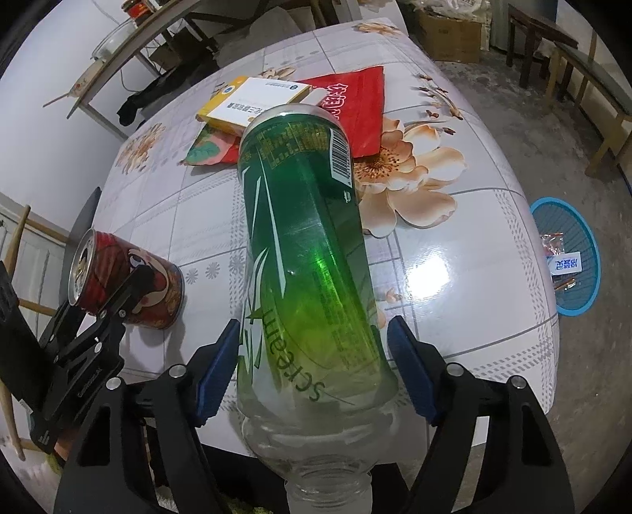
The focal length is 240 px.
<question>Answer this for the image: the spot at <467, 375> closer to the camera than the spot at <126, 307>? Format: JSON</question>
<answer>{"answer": true}</answer>
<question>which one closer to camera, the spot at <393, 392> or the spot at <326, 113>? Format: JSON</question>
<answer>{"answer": "spot at <393, 392>"}</answer>
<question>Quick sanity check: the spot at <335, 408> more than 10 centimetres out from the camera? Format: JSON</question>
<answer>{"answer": false}</answer>
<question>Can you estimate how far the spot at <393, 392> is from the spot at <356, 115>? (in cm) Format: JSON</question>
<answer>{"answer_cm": 20.4}</answer>
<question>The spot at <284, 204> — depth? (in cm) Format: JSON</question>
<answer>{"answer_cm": 9.6}</answer>
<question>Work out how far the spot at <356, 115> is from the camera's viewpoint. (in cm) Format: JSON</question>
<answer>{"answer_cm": 18.2}</answer>
